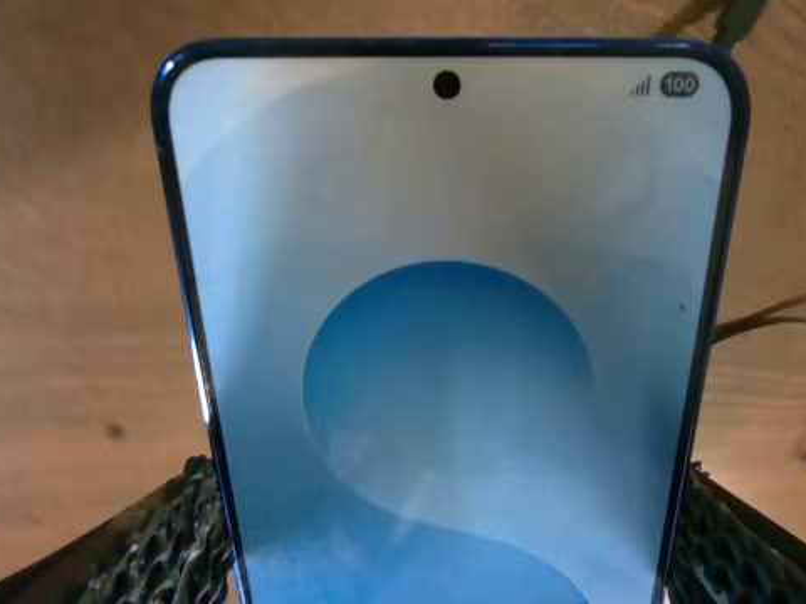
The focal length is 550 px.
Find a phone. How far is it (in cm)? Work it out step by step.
Position in the image: (452, 198)
Edge pixels: (188, 322), (712, 322)
Apparent span = 712 − 188 = 524 px
True span ≈ 7.5 cm
Distance from the camera = focal length × true span ÷ apparent span = 550 × 7.5 ÷ 524 = 7.9 cm
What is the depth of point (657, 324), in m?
0.076
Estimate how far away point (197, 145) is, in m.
0.073
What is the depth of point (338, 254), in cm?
7.5
